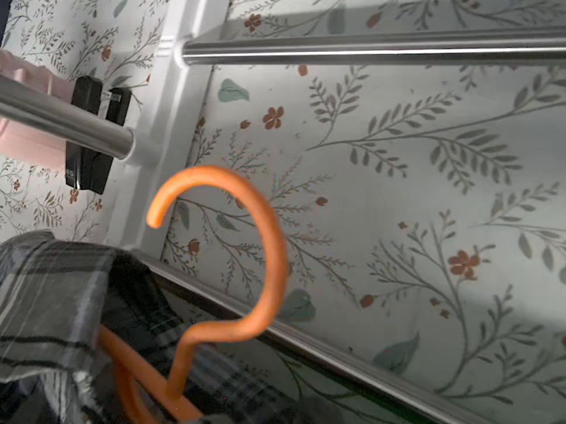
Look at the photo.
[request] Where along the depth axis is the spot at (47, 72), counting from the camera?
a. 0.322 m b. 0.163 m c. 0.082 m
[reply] a
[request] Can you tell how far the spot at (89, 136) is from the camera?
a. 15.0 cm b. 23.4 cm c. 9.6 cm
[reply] b
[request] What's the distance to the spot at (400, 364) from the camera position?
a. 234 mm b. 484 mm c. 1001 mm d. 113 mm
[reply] a
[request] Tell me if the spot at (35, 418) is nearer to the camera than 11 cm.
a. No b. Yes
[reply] b
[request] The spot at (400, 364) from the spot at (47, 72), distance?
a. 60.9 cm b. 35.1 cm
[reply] b
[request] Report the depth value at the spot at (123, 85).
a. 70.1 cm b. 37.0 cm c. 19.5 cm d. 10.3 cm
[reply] b
